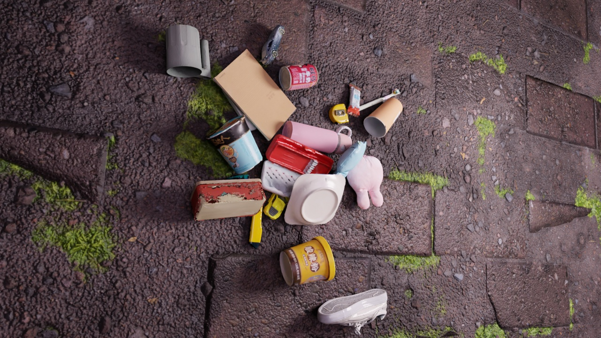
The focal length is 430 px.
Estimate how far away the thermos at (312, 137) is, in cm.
119.9
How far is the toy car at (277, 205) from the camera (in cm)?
114.6
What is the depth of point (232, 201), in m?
1.000
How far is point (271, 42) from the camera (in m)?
1.153
